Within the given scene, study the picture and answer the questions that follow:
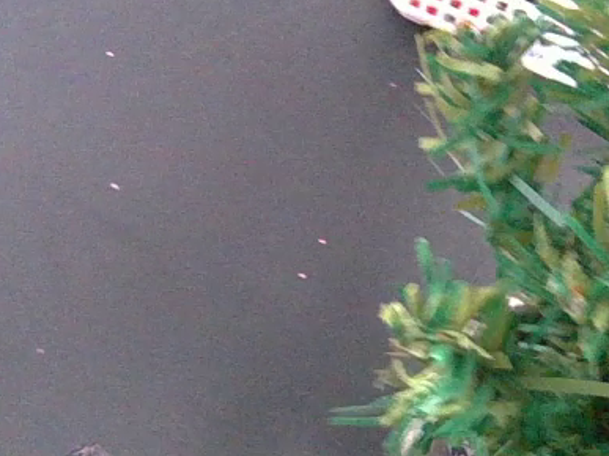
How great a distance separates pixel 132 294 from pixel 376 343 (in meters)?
0.112

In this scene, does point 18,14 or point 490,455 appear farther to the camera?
point 18,14

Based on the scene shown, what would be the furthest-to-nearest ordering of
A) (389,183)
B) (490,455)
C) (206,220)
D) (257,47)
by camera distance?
(257,47), (389,183), (206,220), (490,455)

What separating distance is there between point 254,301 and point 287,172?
7.1 centimetres

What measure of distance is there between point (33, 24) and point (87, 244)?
0.136 m

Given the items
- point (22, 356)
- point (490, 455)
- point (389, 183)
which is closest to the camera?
point (490, 455)

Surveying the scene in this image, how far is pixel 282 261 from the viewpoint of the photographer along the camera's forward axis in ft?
0.962

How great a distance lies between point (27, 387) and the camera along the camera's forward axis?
9.80 inches

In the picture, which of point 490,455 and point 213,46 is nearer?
point 490,455

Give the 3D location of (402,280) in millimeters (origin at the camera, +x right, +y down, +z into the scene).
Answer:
(46, 25, 299)

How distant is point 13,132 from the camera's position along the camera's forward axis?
301 mm

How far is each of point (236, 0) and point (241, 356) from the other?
20.8 centimetres

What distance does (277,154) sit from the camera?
31.9 cm

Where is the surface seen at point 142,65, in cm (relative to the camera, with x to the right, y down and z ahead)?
(-8.6, -8.6, 33.1)

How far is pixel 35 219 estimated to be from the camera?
283mm

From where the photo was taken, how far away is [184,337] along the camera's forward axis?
269mm

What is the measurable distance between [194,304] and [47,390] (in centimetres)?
7.2

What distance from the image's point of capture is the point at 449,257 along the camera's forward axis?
308 mm

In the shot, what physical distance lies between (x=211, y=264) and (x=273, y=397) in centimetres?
6.7

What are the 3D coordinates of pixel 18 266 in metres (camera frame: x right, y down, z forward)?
(-0.129, 0.017, 0.271)

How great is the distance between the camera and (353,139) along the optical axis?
0.331m

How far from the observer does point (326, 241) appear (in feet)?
0.989

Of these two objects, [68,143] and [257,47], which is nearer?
[68,143]
